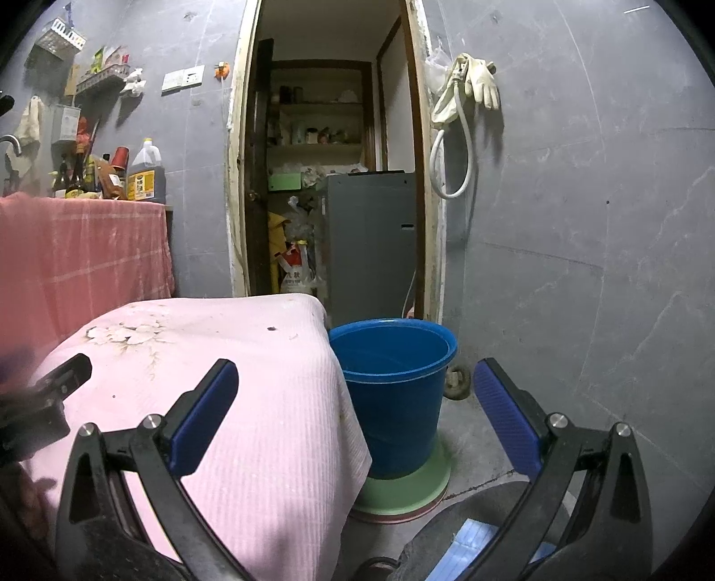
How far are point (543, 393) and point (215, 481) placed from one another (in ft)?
2.599

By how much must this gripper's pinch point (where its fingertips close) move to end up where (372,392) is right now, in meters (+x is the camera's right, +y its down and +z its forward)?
(0.029, 0.127, 0.262)

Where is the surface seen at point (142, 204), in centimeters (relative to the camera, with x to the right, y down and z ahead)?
(-57.2, -21.5, 56.5)

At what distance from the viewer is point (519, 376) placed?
0.699m

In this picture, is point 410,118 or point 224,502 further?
point 410,118

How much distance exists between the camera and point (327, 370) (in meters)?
0.280

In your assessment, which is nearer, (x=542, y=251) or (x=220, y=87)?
(x=542, y=251)

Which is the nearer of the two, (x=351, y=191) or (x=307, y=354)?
(x=307, y=354)

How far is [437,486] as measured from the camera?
1.589 ft

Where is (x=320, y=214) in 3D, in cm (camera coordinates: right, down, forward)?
(-17.0, -37.2, 144.7)

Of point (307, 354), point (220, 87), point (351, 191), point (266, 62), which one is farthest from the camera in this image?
point (266, 62)

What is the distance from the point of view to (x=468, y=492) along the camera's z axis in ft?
1.667

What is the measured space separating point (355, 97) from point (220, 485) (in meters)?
2.481

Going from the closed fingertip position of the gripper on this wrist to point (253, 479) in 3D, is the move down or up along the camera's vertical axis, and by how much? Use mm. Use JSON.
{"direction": "down", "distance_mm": 92}

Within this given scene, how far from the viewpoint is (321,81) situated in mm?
1882

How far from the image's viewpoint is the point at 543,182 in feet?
1.833

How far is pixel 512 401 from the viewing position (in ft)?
0.239

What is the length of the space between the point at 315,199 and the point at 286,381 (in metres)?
1.505

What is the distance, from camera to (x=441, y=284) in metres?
1.015

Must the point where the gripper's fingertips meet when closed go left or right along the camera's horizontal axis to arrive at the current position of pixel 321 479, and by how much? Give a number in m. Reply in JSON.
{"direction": "left", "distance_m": 0.024}

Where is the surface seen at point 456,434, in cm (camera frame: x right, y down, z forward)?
(33.3, 48.3, 74.2)

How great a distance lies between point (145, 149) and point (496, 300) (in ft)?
4.253

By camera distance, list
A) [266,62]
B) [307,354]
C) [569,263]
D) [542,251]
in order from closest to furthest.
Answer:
[307,354] → [569,263] → [542,251] → [266,62]

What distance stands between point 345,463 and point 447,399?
0.828 metres

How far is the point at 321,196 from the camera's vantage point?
4.459 ft

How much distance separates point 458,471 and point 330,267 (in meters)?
1.010

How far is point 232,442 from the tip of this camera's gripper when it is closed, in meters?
0.121
